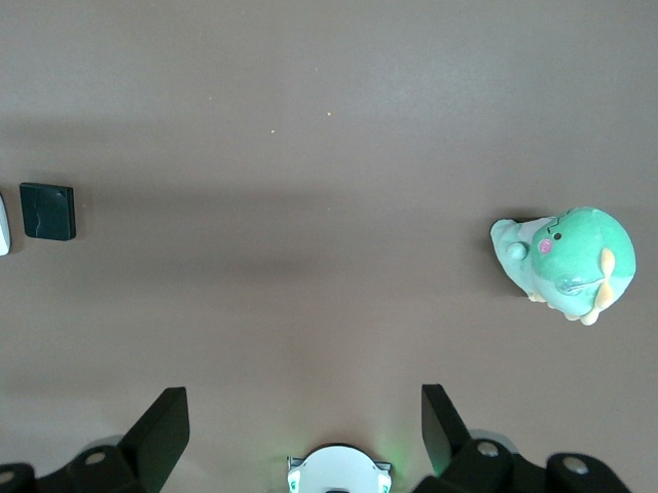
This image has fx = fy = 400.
Query: Hand frame: the green plush toy's up/down offset from the tool axis? (Unit: m)
Result: Up by 0.017 m
Query: which way to nudge the arm for the green plush toy, left or right
Result: Right
Query: How far does the TCP still need to travel forward to reach the level of the green plush toy? (Unit: m)
Result: 0.264 m
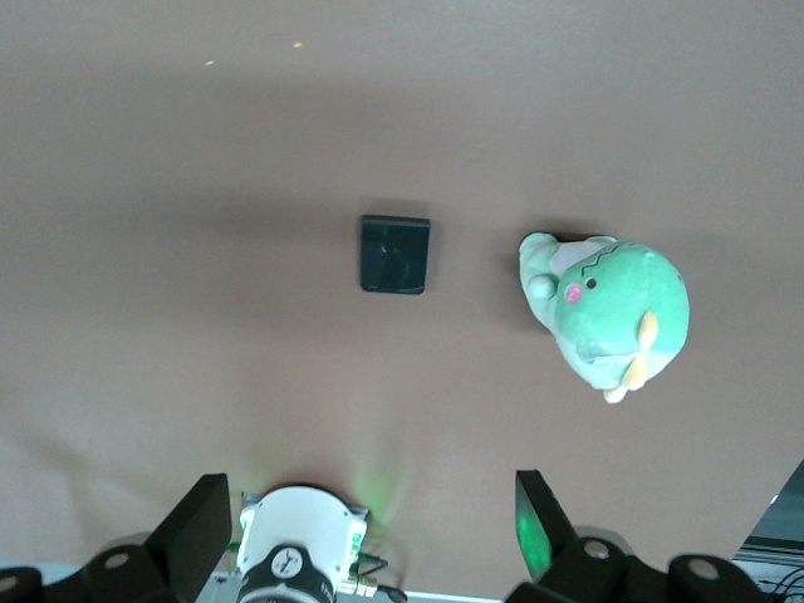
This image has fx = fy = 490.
Query: Hand frame: the green plush toy's up/down offset from the tool axis? (Unit: m)
Result: Up by 0.042 m
Query: which way to nudge the arm for the green plush toy, left or right
Result: Right
Query: How far does the TCP still need to travel forward to reach the level of the green plush toy? (Unit: m)
Result: 0.208 m
